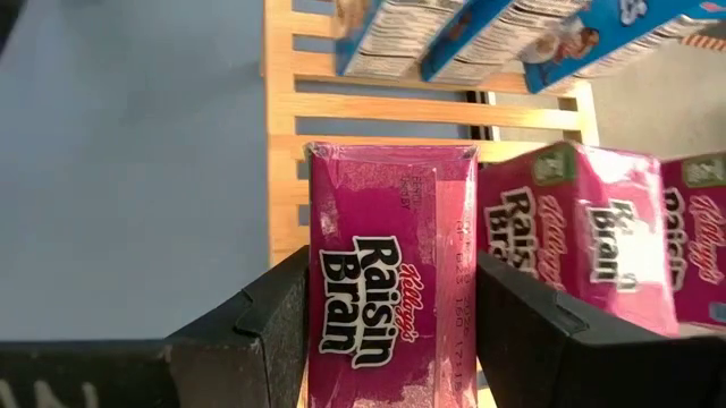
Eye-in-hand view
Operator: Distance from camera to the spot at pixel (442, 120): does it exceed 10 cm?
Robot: Yep.
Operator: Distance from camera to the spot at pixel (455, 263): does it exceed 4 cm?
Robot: Yep.
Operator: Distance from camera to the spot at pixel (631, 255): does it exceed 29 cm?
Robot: Nope.
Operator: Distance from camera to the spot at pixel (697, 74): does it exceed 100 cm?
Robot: Yep.
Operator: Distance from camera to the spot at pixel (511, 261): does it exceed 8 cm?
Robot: Yep.
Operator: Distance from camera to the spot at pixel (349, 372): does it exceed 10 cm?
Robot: Nope.
